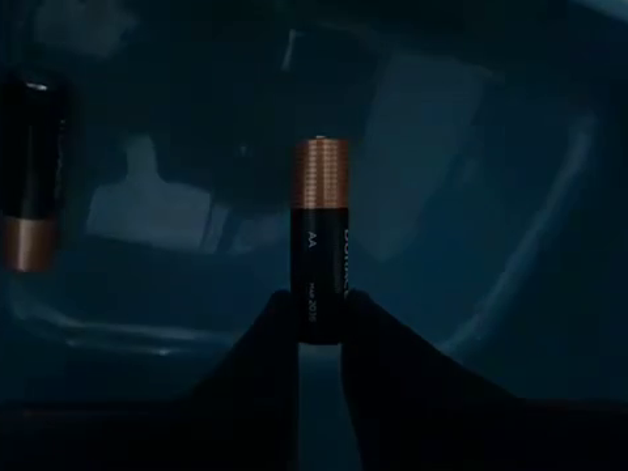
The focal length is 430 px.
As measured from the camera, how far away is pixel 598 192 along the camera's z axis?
0.532 ft

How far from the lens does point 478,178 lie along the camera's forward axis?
0.153 m

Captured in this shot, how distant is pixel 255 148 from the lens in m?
0.124

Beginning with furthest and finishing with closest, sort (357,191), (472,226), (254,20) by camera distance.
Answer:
(472,226) > (357,191) > (254,20)

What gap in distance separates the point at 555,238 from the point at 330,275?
0.114 meters

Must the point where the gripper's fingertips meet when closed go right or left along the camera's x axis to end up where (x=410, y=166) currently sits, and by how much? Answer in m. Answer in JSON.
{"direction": "right", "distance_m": 0.031}

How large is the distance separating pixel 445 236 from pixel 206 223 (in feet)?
0.288

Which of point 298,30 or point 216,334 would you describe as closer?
point 298,30

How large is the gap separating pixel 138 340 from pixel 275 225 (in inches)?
2.55

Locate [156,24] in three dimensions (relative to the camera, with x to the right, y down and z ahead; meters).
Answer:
(-0.039, -0.052, 0.101)

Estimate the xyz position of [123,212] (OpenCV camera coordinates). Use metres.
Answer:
(-0.057, -0.007, 0.122)

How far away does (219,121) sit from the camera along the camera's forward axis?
0.117m

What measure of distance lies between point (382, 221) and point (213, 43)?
0.079 meters

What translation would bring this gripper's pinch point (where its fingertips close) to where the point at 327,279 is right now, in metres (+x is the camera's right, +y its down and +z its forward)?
(0.002, -0.010, -0.011)

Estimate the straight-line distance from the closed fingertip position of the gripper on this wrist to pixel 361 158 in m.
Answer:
0.053

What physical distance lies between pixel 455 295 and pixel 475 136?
0.067 meters

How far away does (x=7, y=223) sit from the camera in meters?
0.111

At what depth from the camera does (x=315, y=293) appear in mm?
99

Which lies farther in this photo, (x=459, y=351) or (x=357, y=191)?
(x=459, y=351)

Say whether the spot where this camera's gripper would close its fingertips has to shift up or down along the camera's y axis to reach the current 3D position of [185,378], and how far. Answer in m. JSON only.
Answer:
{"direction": "down", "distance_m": 0.032}

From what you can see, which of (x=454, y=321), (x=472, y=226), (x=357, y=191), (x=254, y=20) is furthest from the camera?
(x=454, y=321)

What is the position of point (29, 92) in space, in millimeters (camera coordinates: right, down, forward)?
(-69, -35, 97)

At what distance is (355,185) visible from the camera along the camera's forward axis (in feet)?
0.460

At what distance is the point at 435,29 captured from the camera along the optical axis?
12.1 centimetres

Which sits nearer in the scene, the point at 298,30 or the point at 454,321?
the point at 298,30

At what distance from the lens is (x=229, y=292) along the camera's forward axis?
147 millimetres
